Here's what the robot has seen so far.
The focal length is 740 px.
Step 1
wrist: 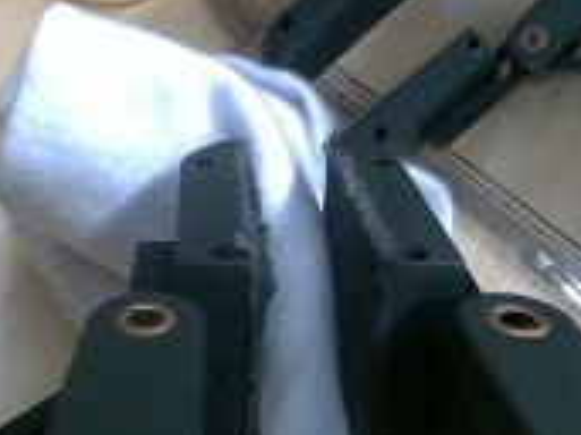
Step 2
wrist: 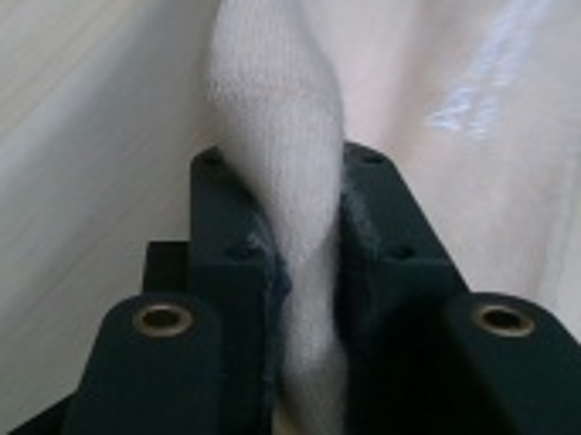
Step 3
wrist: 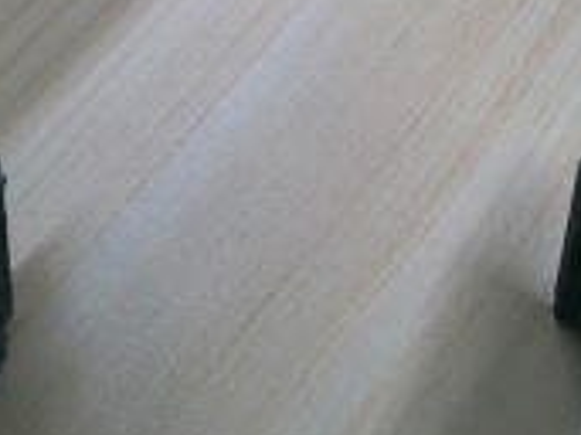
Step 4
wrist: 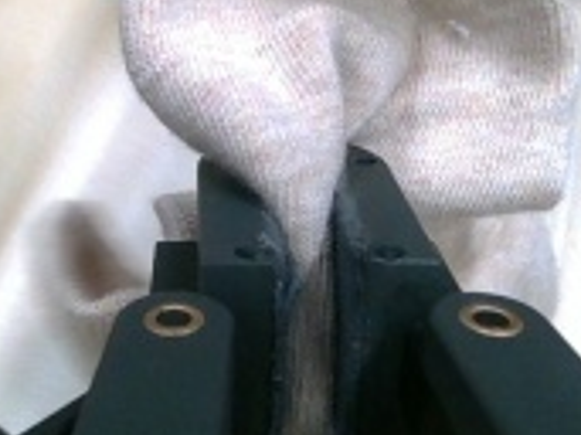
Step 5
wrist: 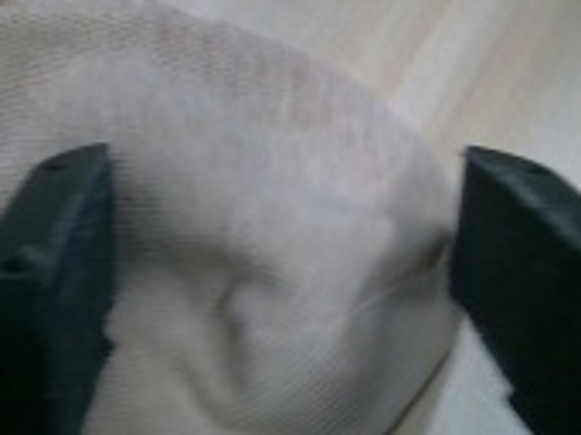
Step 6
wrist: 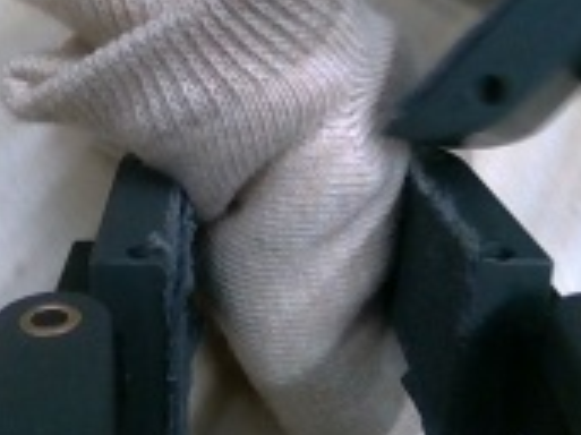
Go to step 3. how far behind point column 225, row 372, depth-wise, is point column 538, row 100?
0.022 metres
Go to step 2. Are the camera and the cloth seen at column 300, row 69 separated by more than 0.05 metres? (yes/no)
Yes
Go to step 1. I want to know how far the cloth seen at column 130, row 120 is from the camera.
0.104 metres
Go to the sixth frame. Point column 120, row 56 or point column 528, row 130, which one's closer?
Point column 120, row 56
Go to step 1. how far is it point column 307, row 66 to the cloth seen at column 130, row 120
0.081 metres
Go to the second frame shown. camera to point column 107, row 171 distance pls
0.134 metres
